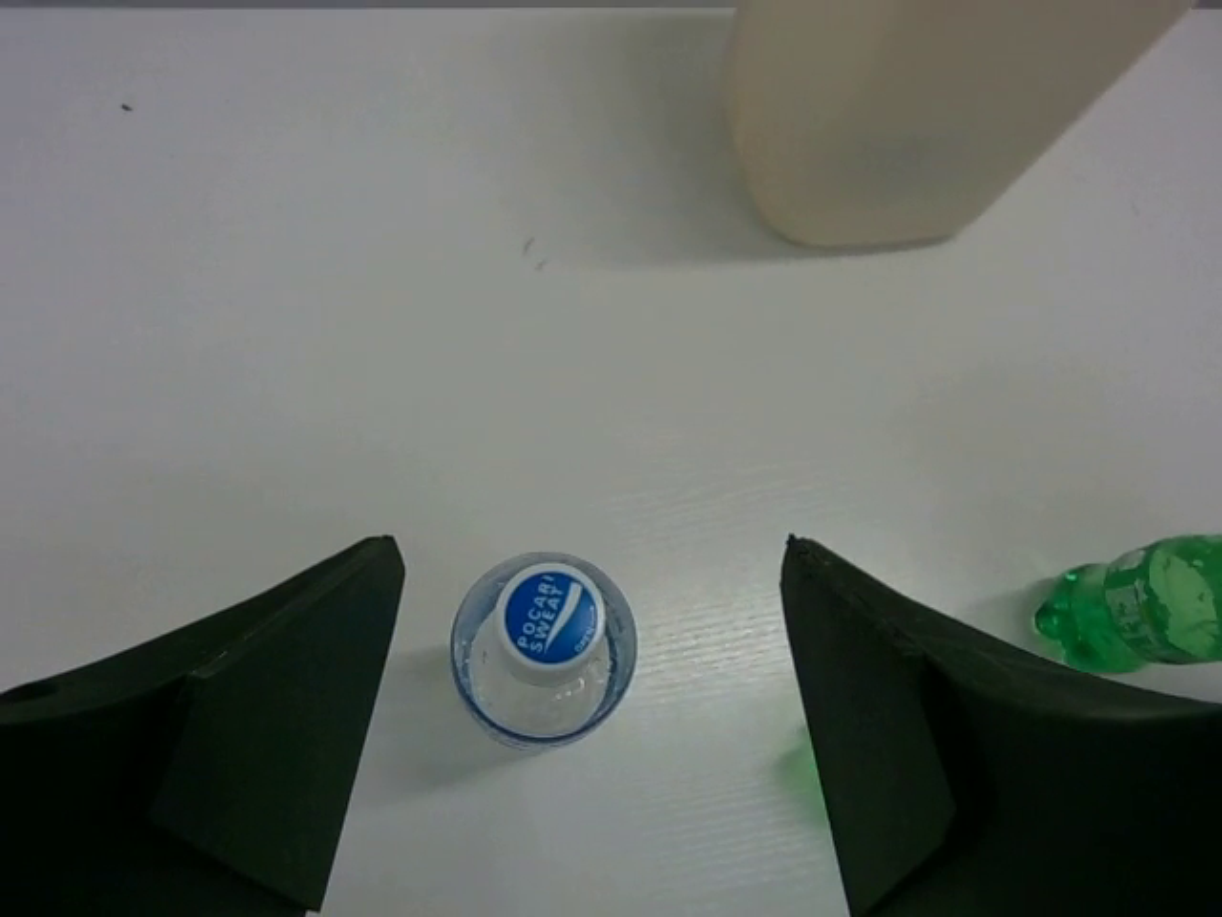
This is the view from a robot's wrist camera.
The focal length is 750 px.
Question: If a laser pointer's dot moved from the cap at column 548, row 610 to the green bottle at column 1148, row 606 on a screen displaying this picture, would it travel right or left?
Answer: right

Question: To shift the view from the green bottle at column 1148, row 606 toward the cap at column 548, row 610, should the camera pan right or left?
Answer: left

